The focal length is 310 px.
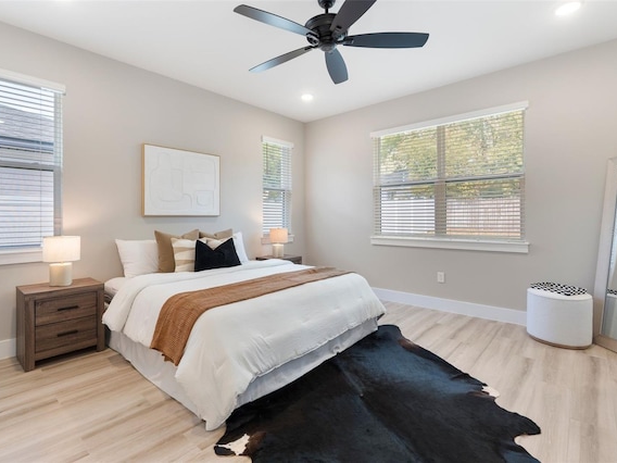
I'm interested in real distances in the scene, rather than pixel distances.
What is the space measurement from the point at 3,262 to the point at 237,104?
315 centimetres

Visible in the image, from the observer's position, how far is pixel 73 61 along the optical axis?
9.71ft

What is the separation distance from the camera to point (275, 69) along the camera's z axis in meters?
3.44

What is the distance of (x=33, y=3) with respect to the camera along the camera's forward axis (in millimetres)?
2372

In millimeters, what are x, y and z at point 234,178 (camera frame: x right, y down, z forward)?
(-1049, -739, 4389)

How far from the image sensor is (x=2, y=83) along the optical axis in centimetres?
261

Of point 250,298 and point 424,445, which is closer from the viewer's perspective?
point 424,445

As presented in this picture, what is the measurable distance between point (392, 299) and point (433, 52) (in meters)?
3.04

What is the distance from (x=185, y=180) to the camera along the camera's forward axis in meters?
3.78

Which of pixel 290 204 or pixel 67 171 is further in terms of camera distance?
pixel 290 204

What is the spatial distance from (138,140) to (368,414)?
3412 millimetres

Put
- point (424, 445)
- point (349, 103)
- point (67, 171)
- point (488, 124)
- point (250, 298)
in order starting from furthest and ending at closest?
point (349, 103)
point (488, 124)
point (67, 171)
point (250, 298)
point (424, 445)

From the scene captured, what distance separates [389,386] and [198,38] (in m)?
3.33

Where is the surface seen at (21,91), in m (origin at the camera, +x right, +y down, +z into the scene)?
(-2.52, -1.22, 2.69)

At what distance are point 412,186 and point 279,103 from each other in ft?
7.24

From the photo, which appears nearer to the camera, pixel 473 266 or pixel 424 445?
pixel 424 445

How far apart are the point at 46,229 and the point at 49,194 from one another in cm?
33

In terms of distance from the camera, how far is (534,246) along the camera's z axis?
343cm

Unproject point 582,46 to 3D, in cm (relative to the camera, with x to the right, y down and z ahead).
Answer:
(265, -179, 311)

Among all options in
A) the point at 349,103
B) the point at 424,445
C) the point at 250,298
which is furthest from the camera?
the point at 349,103

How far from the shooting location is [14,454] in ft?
5.13

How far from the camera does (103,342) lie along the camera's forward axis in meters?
2.79

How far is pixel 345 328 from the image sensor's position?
2.70 meters
